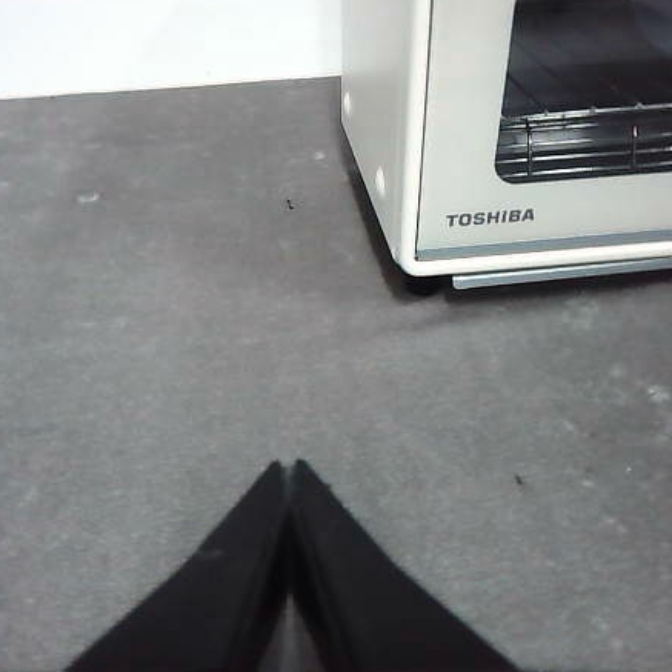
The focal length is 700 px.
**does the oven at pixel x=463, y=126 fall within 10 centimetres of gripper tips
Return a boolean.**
false

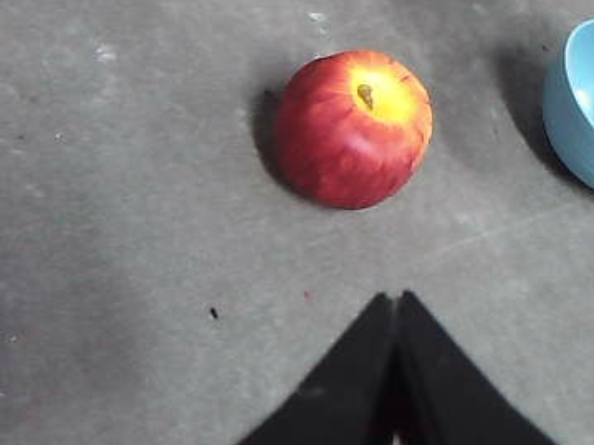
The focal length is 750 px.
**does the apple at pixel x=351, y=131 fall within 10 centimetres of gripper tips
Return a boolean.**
false

